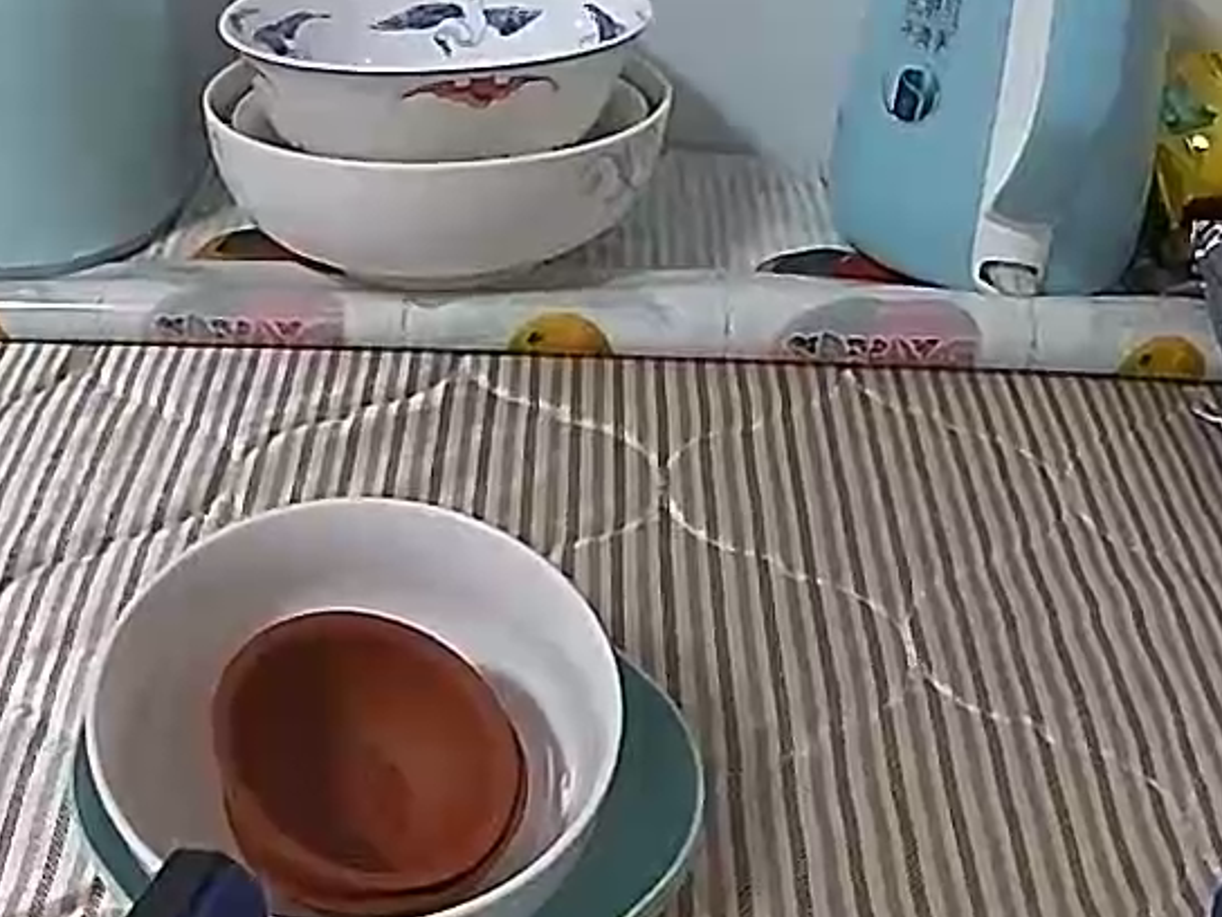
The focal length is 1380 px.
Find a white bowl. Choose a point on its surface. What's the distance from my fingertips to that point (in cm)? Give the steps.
Where the fingertips would meet: pixel (737, 863), depth ≈ 13.1 cm
White bowl: pixel (405, 223), depth ≈ 48.7 cm
Forward = object depth - fingertip depth = 48.7 - 13.1 = 35.6 cm
Right of the fingertips ≈ -12.2 cm
Down from the fingertips ≈ -13.7 cm
Distance = sqrt(forward^2 + right^2 + down^2) = sqrt(35.6^2 + (-12.2)^2 + (-13.7)^2) = 40.0 cm
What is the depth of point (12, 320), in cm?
49.2
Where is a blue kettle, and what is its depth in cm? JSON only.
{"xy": [43, 100], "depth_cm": 49.5}
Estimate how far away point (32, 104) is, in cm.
49.2
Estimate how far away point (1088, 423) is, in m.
0.537
